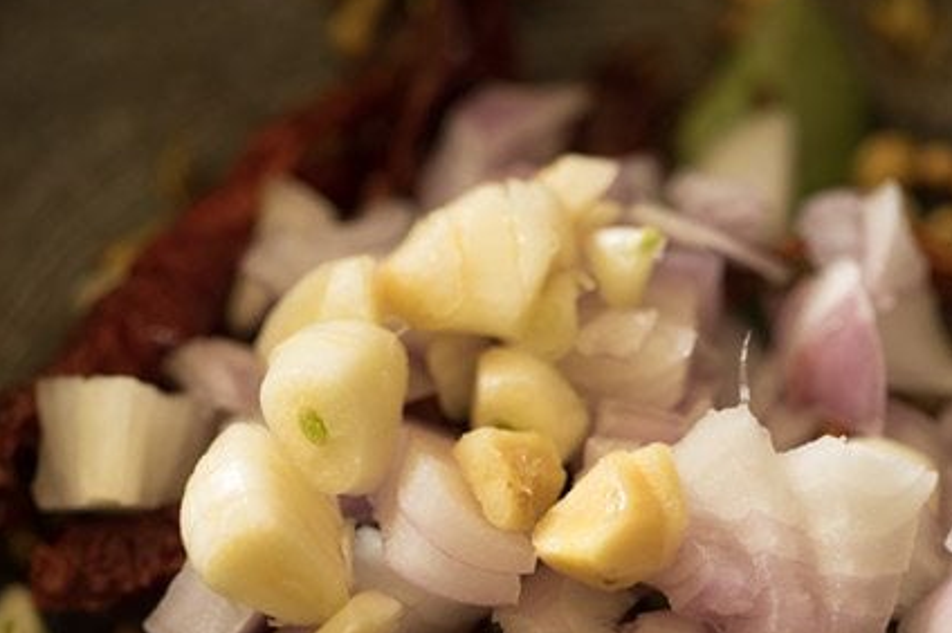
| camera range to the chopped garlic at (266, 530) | 196 millimeters |
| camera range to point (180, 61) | 251 millimeters |
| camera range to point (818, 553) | 201 millimeters |
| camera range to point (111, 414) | 217 millimeters |
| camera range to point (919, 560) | 205 millimeters |
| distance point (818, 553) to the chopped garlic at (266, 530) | 40 millimeters |
